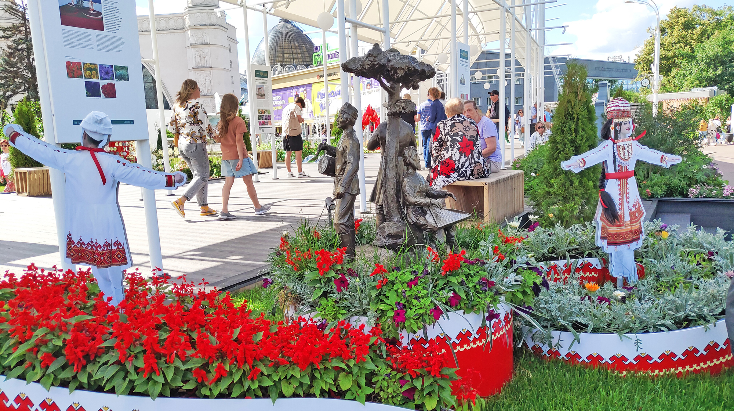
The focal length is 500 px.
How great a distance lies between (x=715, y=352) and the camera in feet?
10.2

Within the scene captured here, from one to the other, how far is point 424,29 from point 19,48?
93.8 feet

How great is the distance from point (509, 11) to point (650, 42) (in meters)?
42.4

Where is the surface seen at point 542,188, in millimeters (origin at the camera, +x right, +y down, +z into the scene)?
(1932, -190, 5449)

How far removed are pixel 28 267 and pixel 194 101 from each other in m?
4.72

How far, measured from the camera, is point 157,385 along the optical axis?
216cm

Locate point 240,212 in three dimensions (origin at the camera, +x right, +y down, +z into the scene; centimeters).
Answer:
(-206, 12, 805)

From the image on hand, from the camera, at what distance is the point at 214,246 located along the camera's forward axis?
5.90 meters

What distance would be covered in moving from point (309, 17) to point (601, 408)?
1136cm

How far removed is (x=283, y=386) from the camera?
2.22 metres

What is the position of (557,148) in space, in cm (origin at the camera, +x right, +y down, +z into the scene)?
(202, -60, 526)

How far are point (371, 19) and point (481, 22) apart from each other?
5.89 meters

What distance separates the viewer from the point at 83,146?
294cm

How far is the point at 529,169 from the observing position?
9797 millimetres

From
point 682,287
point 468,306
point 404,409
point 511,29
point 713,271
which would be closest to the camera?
point 404,409

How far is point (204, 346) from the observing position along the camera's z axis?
7.20 feet

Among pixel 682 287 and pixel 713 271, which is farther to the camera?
pixel 713 271

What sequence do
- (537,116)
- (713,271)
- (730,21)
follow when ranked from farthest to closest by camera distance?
1. (730,21)
2. (537,116)
3. (713,271)

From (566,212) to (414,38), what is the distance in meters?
17.1

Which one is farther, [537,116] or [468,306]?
[537,116]

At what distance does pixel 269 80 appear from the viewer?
41.4 feet

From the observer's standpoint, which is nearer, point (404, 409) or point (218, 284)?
point (404, 409)

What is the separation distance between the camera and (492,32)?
17453 millimetres
